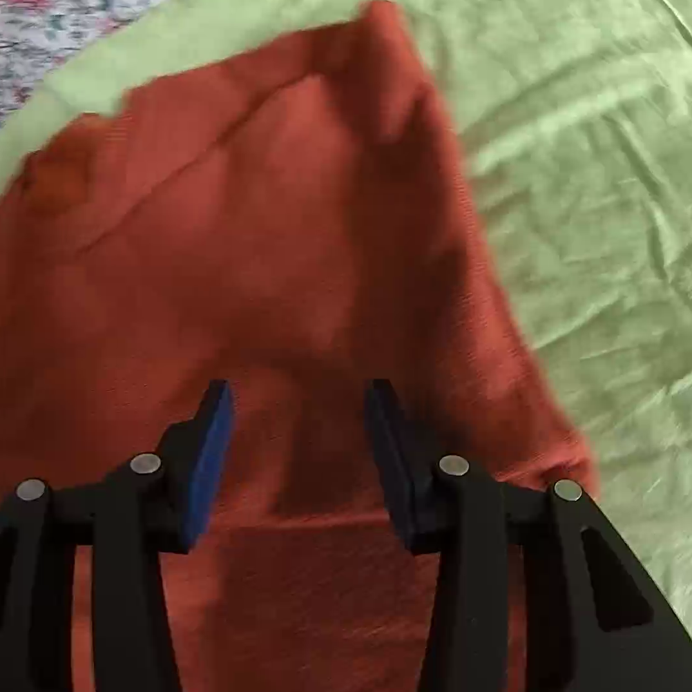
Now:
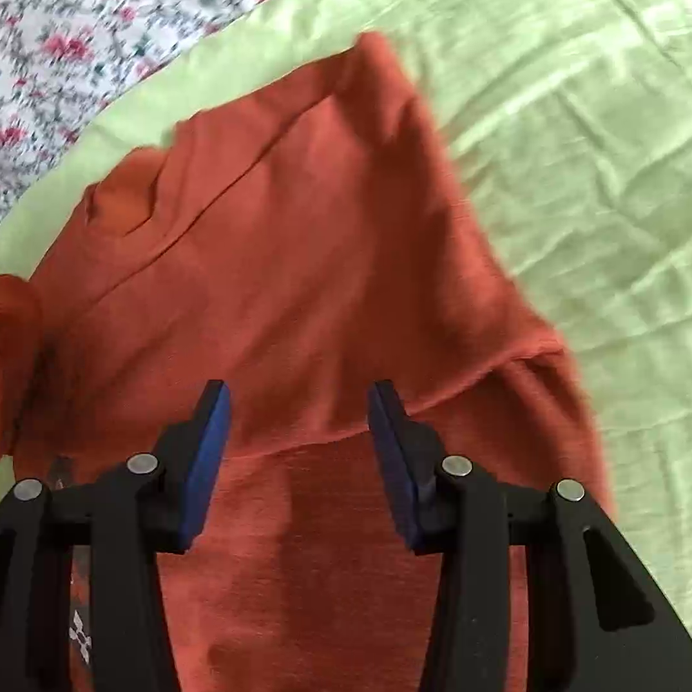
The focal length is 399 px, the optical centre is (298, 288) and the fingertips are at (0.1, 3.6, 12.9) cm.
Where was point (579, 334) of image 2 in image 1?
[604, 438]
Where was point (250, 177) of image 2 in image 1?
[206, 163]
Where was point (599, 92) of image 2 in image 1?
[656, 127]
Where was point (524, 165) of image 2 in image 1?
[561, 202]
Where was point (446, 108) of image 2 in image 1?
[467, 109]
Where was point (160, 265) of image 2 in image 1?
[90, 258]
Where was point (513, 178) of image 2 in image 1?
[545, 217]
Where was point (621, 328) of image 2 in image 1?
[653, 437]
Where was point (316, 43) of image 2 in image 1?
[308, 10]
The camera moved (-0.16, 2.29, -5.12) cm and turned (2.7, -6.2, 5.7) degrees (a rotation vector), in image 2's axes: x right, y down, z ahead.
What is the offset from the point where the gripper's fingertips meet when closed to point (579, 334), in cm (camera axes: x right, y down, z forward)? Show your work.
In image 1: (604, 438)
Lens distortion: too large to triangulate
Depth ~ 13.2 cm
Right of the camera ~ 11.4 cm
Down from the camera ~ 1.8 cm
From the fingertips = (right, down, depth) - fingertips = (11.4, 1.8, 13.2) - (0.1, 3.6, 12.9) = (11.3, -1.8, 0.3) cm
Would the fingertips close on that exact spot? no
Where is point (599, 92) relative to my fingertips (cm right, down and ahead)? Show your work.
In image 1: (656, 127)
Lens distortion: too large to triangulate
Depth ~ 14.4 cm
Right of the camera ~ 15.7 cm
Down from the camera ~ -10.3 cm
From the fingertips = (right, down, depth) - fingertips = (15.7, -10.3, 14.4) - (0.1, 3.6, 12.9) = (15.6, -13.9, 1.5) cm
Would the fingertips close on that exact spot? no
